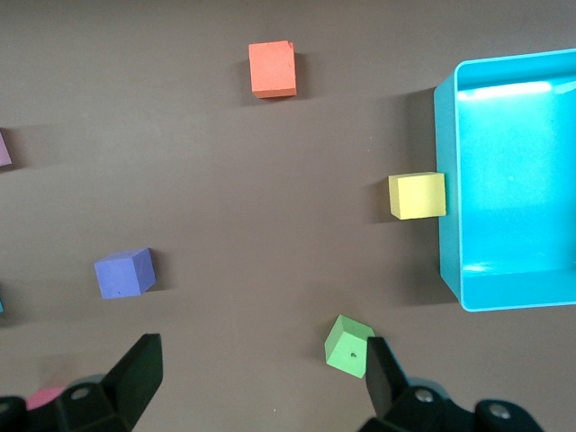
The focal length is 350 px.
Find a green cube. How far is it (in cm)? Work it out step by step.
Pixel: (348, 345)
Edges: (340, 369), (359, 323)
Size in pixels = √((359 − 340)² + (369 − 323)²) = 50 px
Actual size ≈ 7.6 cm
Depth = focal length × actual size / size in pixels = 350 × 7.6 / 50 = 53.2 cm
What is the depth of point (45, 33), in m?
0.53
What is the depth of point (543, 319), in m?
0.56
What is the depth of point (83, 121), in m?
0.55
